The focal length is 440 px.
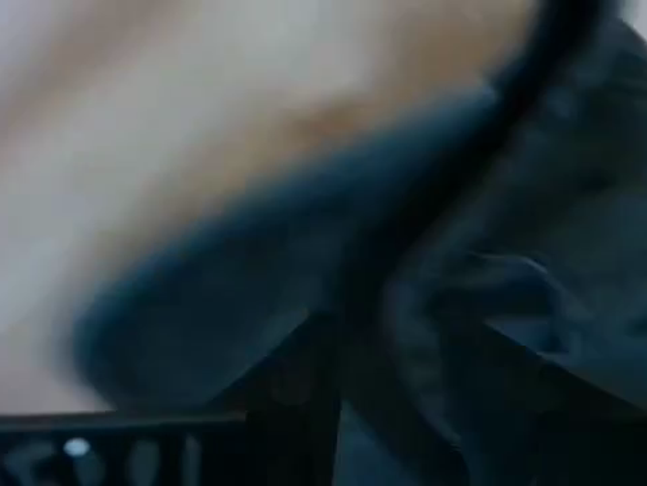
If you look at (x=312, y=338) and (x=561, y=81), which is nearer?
(x=312, y=338)

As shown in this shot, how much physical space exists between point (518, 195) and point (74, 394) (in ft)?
0.538

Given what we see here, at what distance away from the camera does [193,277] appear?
0.140m

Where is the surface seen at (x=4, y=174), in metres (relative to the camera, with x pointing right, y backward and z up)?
(-0.084, -0.121, 0.018)

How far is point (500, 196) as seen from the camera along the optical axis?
152 mm

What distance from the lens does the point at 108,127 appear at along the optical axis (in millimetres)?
123

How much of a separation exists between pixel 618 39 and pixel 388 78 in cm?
8.7

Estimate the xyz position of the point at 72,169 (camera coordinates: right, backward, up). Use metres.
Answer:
(-0.068, -0.124, 0.020)

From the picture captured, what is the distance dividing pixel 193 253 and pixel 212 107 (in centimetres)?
4.4

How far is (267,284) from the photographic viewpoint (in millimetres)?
146

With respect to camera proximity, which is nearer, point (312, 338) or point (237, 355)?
point (312, 338)

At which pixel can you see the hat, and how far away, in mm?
[441,304], 157 mm

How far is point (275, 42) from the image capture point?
0.124 m

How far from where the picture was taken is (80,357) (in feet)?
0.463

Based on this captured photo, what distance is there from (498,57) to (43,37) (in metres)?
0.130

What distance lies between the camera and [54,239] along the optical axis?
0.129 meters

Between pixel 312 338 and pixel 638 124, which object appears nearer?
pixel 312 338

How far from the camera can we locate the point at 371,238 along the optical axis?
0.148 meters
